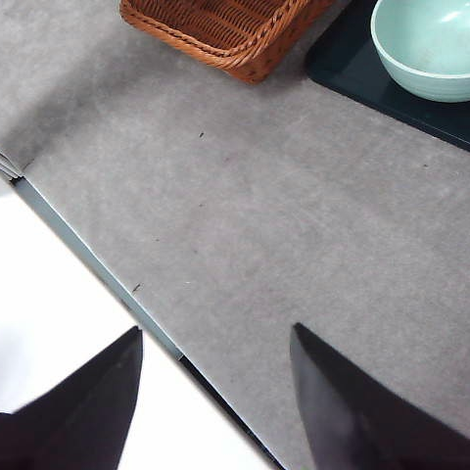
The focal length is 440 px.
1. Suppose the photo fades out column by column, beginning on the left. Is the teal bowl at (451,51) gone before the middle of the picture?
no
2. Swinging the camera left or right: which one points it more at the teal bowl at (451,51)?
right
